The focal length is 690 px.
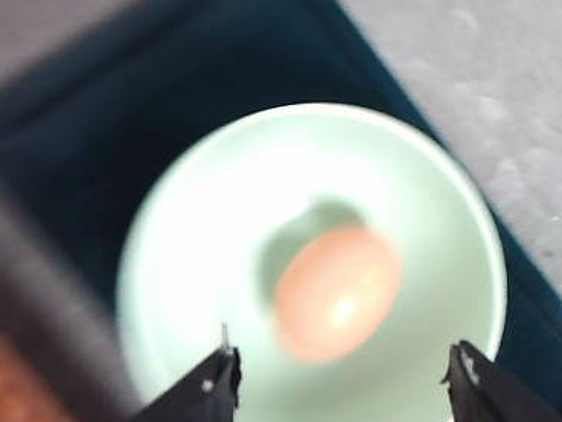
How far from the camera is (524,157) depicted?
0.327 metres

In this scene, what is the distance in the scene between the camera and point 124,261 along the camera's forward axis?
0.969 feet

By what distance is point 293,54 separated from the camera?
0.312m

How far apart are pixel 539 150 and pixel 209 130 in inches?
6.27

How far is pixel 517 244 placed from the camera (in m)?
0.317

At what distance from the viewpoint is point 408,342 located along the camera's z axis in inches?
11.32

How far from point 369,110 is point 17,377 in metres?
0.178

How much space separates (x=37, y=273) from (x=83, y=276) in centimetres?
1.7

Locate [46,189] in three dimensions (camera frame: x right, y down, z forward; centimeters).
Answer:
(-9.4, -0.9, 29.3)

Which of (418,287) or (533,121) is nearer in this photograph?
(418,287)

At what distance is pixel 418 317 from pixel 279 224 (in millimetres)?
71

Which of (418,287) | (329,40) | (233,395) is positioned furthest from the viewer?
(329,40)

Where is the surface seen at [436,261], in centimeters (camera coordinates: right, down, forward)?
(6.4, 2.1, 28.1)

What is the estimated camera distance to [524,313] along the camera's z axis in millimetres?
317

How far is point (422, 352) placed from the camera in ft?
0.918

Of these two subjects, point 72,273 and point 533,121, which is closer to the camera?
point 72,273

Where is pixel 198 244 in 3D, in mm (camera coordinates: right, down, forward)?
(-32, 13, 277)

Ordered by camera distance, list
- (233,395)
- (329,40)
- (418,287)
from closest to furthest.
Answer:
(233,395) < (418,287) < (329,40)

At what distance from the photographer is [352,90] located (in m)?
0.314

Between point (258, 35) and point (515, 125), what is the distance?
0.428 ft

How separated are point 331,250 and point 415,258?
0.036m

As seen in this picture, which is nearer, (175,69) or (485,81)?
(175,69)

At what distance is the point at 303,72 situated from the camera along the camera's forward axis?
1.023 feet
